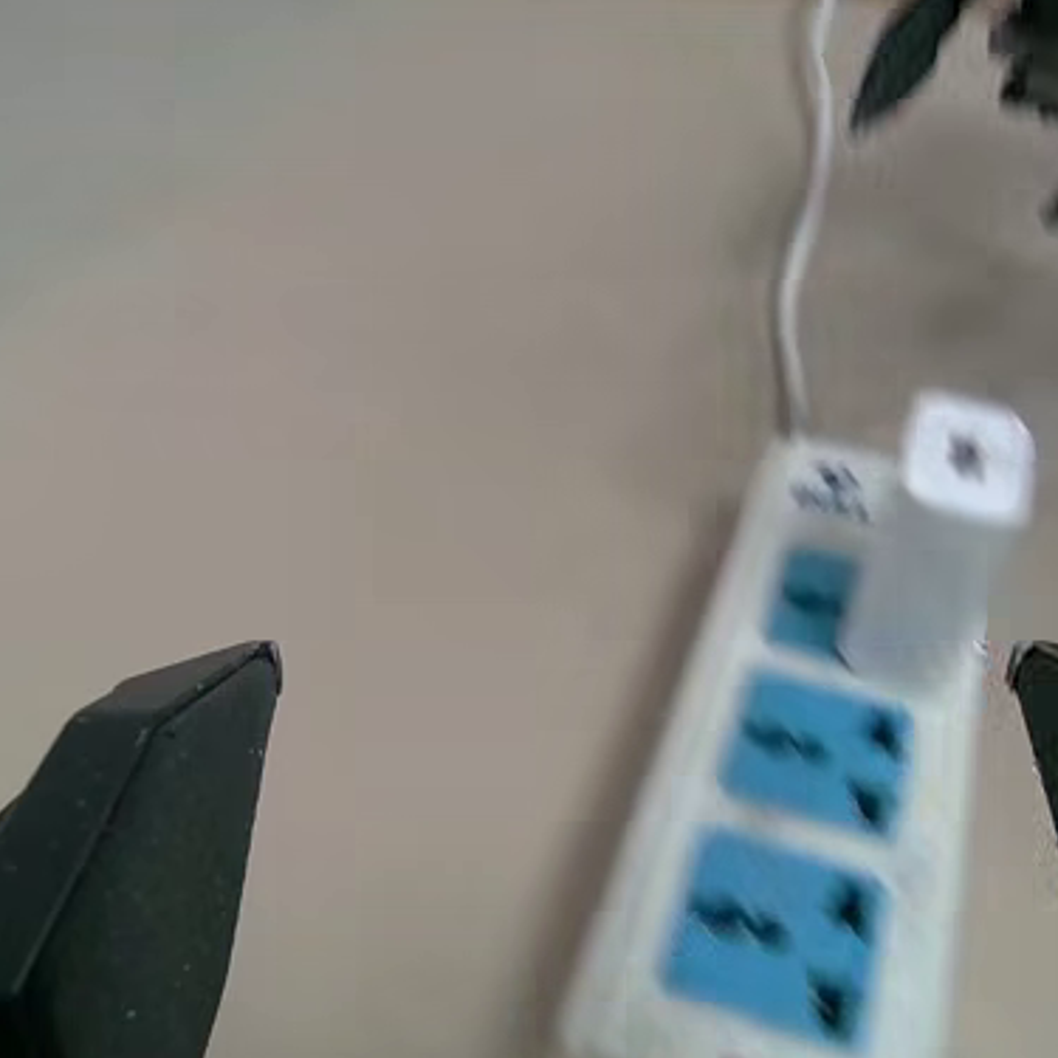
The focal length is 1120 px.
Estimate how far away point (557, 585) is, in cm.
30.8
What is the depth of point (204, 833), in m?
0.083
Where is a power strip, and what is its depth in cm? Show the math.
Pixel: (757, 997)
Endpoints: (643, 787), (962, 893)
Size in pixels = √((962 − 643)² + (893 − 787)²) = 336 px
True size ≈ 6.2 cm
Distance = focal length × true size ÷ size in pixels = 1120 × 6.2 ÷ 336 = 20.7 cm
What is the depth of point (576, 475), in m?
0.344
